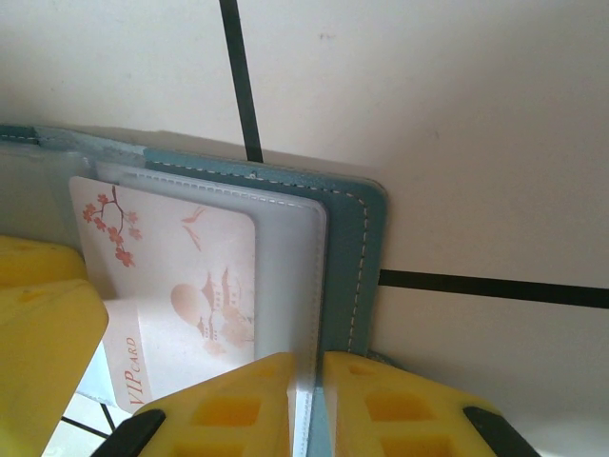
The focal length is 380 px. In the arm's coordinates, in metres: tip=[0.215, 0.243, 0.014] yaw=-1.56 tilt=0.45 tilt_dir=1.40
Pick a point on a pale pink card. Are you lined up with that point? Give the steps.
Pale pink card: pixel (169, 261)
Spot straight below the gripper: (312, 371)
Offset right in the image ~ -0.038 m
Offset up in the image ~ 0.025 m
Image right, in the arm's axes = (cos(yaw), sin(yaw)) = (cos(-1.56), sin(-1.56)) = (0.011, -1.000)
Image up, in the arm's axes = (-sin(yaw), cos(yaw)) = (1.000, 0.011)
Move = offset right * image right + offset up * image up = -0.038 * (0.011, -1.000) + 0.025 * (1.000, 0.011) = (0.025, 0.038) m
Goal = tip + move = (0.215, 0.243) + (0.025, 0.038) = (0.240, 0.281) m
Distance to move = sqrt(0.025**2 + 0.038**2) = 0.045 m
Lined up (within 0.02 m)? 0.045 >= 0.02, so no
